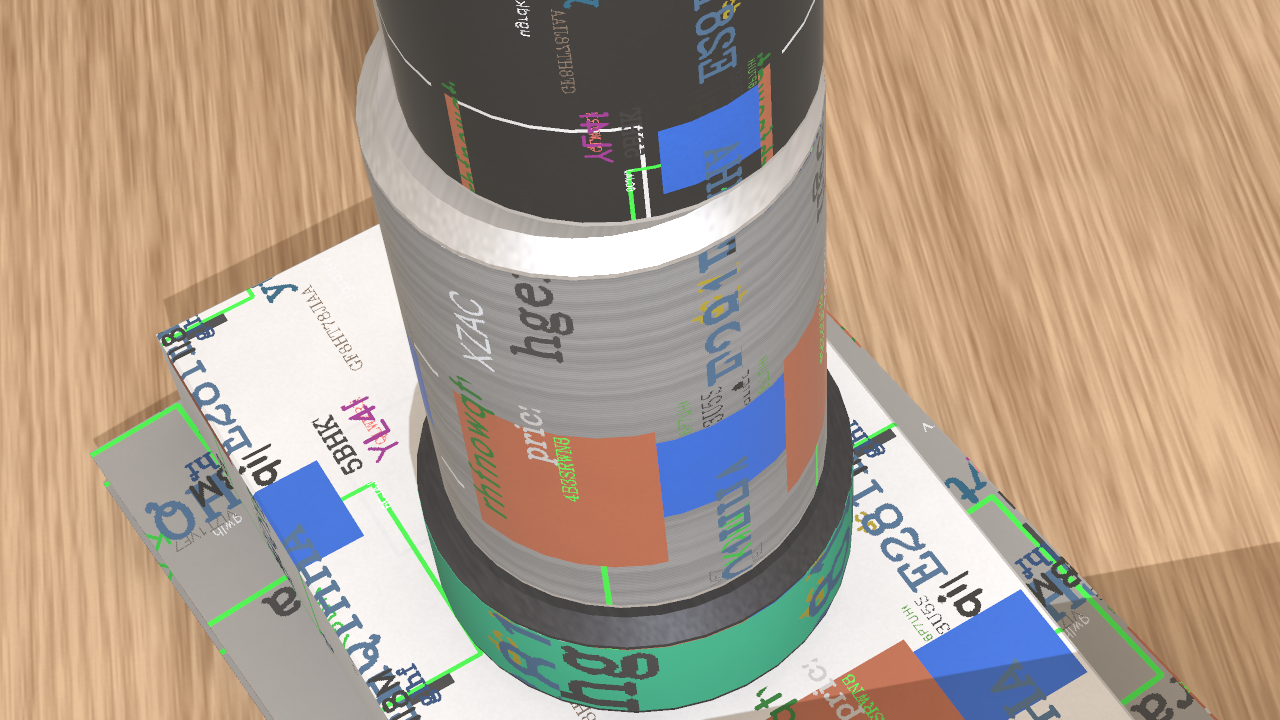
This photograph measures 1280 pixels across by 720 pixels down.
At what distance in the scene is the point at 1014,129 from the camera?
61.5 cm

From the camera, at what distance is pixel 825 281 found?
1.392 feet

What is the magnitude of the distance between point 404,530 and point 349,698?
0.040 m

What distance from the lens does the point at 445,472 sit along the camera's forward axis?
0.451 metres

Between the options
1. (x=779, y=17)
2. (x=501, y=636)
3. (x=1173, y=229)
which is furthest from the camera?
(x=1173, y=229)

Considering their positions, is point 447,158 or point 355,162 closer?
point 447,158

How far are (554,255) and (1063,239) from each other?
0.255 metres

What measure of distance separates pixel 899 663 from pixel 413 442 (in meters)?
0.114

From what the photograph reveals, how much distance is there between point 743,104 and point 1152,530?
0.233 metres

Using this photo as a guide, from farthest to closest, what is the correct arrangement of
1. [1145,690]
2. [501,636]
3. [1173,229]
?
1. [1173,229]
2. [1145,690]
3. [501,636]

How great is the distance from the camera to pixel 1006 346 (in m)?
0.578

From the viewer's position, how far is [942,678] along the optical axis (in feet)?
1.582

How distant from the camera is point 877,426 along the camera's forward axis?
516 millimetres

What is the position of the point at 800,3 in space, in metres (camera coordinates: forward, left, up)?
(0.348, -0.023, 0.050)

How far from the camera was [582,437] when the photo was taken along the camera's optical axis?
1.326ft

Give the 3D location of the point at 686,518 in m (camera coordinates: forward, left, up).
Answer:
(0.428, -0.008, -0.027)

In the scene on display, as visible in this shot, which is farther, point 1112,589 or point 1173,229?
point 1173,229

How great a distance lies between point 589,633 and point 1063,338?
173 mm

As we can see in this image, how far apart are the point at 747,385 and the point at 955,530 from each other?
0.110 m

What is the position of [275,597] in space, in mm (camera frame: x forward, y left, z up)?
(536, 79, -52)

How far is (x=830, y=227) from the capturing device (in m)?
0.601

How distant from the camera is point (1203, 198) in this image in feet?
1.964

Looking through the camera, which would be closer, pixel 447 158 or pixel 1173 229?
pixel 447 158
